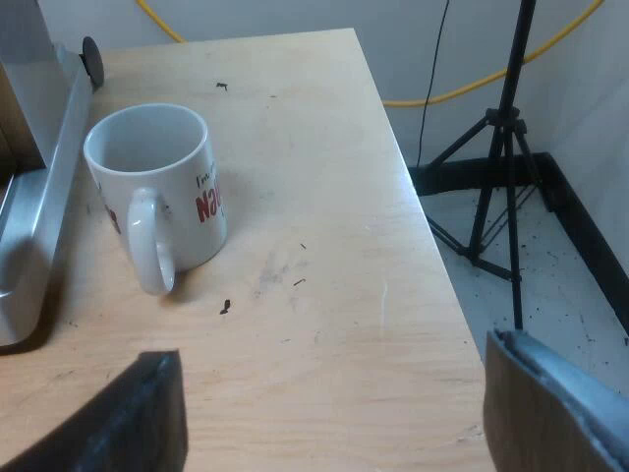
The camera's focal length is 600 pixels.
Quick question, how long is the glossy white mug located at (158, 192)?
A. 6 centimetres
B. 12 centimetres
B
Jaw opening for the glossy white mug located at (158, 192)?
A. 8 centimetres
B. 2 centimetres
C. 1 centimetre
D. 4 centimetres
A
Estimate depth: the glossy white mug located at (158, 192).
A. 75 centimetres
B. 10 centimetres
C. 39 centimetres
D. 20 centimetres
C
